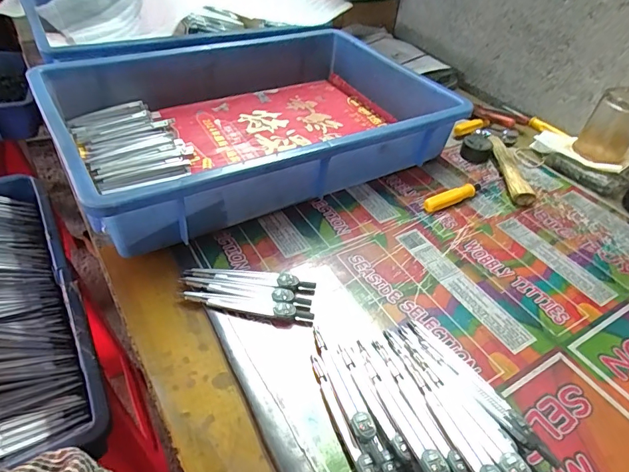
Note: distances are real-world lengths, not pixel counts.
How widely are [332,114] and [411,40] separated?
12.48 inches

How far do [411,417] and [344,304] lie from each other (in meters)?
0.114

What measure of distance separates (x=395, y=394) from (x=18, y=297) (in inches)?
17.46

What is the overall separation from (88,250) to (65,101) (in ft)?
2.809

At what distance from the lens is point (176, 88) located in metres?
0.573

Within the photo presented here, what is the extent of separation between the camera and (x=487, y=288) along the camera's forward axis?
400 mm

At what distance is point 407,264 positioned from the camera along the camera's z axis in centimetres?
41.4

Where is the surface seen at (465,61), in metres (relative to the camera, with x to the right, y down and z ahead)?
(0.252, -0.292, 0.716)

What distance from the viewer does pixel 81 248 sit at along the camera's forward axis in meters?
1.267

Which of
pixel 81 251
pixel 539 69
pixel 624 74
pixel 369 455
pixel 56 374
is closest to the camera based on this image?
pixel 369 455

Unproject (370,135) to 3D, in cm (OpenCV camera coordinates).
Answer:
(5.7, -10.1, 43.1)

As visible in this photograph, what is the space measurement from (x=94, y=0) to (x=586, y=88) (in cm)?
78.8

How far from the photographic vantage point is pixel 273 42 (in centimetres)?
61.6

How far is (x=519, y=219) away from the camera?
0.481 m

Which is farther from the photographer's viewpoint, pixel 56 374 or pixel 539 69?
pixel 539 69

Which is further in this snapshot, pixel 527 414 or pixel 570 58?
pixel 570 58

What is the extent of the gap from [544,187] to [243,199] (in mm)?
373

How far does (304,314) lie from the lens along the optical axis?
0.357m

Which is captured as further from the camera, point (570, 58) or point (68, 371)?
point (570, 58)

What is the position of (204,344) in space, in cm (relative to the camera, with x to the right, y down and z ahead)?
(-8.5, 8.4, 33.2)

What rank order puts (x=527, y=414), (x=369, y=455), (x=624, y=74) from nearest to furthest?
(x=369, y=455), (x=527, y=414), (x=624, y=74)

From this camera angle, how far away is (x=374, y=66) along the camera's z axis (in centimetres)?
61.0

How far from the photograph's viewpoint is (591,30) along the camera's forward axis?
550 mm
